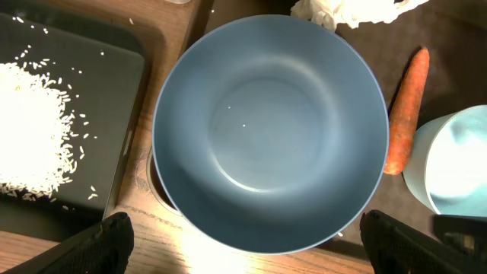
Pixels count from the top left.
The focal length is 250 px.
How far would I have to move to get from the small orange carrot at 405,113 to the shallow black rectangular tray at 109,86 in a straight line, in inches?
11.5in
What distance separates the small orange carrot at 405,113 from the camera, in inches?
9.6in
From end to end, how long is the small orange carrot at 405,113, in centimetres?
13.0cm
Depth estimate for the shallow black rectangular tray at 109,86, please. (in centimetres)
23.8cm
